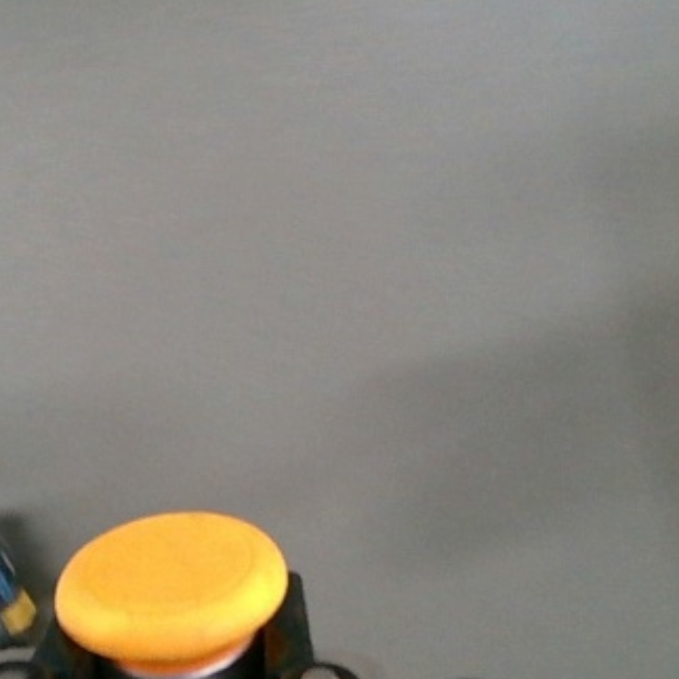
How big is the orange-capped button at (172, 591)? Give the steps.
Physical size ≈ 3.9 cm
Opposite edges: (60, 617), (285, 567)
Size in pixels = √((285 − 60)² + (617 − 567)²) = 230 px
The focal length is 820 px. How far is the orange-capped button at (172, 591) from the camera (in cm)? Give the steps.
Distance = focal length × physical size ÷ size in pixels = 820 × 3.9 ÷ 230 = 13.9 cm
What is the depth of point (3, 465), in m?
0.31
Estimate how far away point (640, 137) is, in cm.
29.1
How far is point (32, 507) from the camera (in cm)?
31.6
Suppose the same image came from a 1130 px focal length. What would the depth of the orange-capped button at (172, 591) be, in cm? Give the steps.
Distance = focal length × physical size ÷ size in pixels = 1130 × 3.9 ÷ 230 = 19.2 cm
